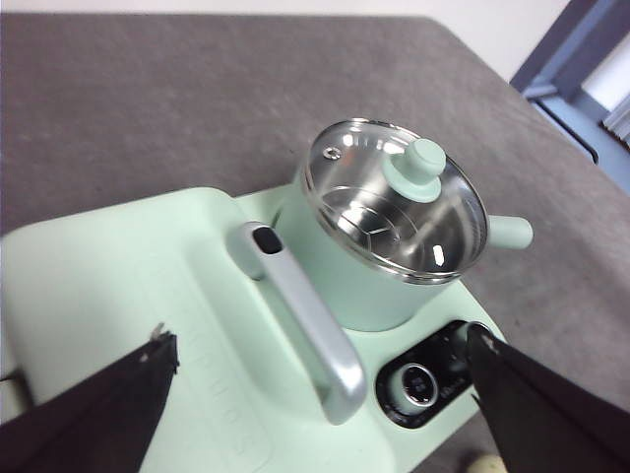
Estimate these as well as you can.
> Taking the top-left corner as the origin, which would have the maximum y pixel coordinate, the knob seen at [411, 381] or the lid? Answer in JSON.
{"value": "the knob"}
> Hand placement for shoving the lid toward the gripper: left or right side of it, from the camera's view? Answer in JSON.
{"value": "right"}
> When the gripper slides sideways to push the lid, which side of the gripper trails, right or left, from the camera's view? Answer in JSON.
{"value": "left"}
